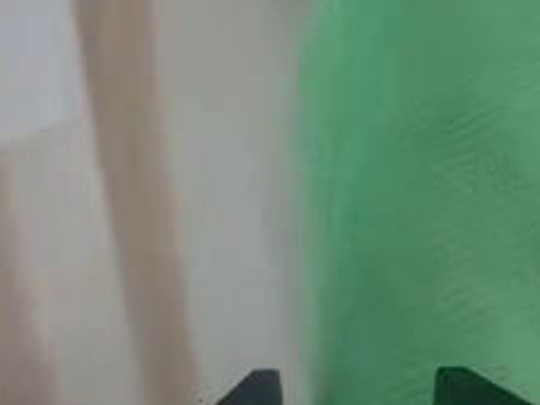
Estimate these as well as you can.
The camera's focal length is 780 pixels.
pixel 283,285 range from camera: 12.8 cm
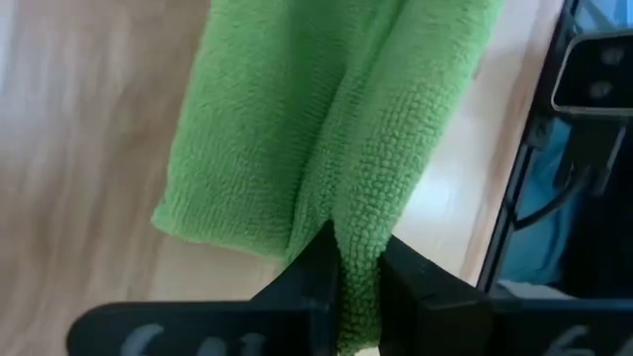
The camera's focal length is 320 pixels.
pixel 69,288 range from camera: 9.4 cm
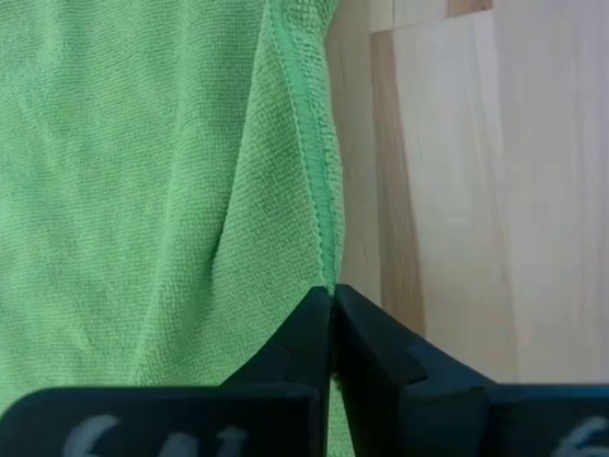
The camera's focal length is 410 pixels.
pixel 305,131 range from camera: 13.5 cm
